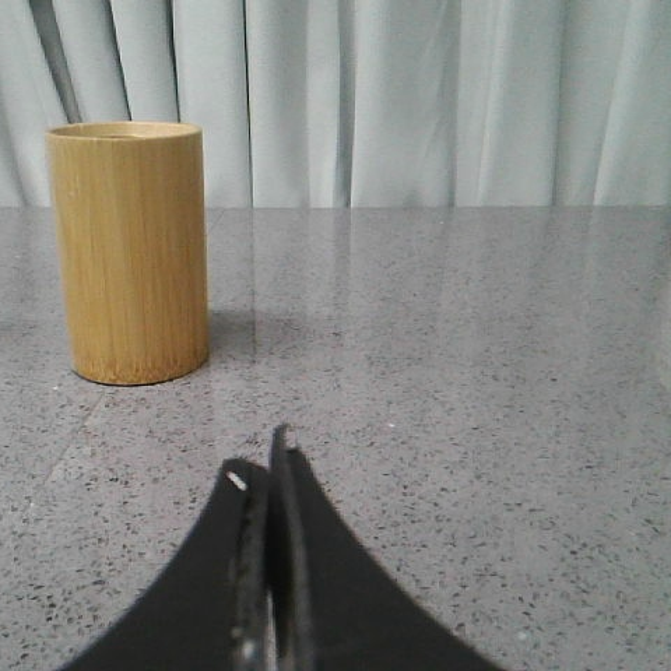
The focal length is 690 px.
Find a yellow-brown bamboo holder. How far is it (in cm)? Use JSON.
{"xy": [127, 182], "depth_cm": 33.1}
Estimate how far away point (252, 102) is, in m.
0.730
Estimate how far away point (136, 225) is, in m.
0.340
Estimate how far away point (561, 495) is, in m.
0.274
